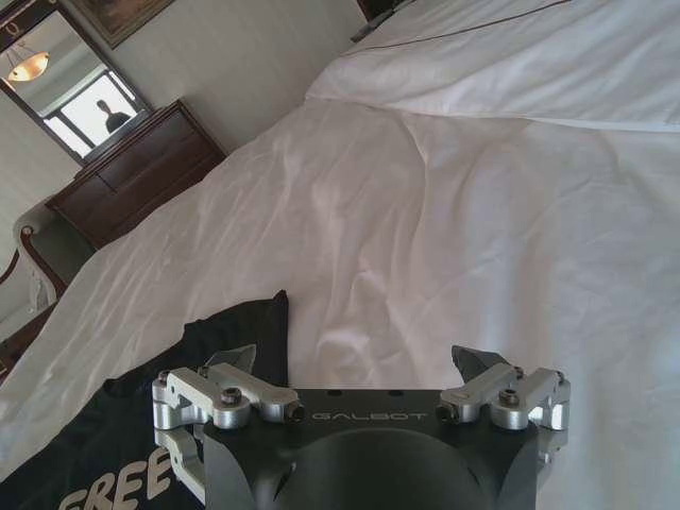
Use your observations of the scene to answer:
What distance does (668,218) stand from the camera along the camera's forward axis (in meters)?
0.329

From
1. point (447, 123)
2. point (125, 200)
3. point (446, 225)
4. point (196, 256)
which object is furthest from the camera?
point (125, 200)

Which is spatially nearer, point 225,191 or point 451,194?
point 451,194

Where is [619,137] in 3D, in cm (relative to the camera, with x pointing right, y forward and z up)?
(29.0, 41.9, 12.4)

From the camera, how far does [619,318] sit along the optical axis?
0.294 meters

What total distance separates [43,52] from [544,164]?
3.486 meters

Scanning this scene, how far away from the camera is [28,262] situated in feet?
8.733

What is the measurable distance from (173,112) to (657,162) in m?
2.924

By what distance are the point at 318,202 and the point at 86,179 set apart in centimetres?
265.7

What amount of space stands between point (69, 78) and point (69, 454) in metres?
3.210

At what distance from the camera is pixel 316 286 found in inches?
22.09

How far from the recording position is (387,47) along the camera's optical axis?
41.48 inches

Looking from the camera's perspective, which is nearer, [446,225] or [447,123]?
[446,225]

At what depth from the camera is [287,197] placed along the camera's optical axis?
0.831m

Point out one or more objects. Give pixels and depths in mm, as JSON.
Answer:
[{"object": "shirt", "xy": [139, 447], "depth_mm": 490}]

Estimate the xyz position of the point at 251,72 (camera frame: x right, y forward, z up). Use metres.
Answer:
(-0.665, 3.262, 1.469)

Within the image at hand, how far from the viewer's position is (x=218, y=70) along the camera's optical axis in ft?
10.473

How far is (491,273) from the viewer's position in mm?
383
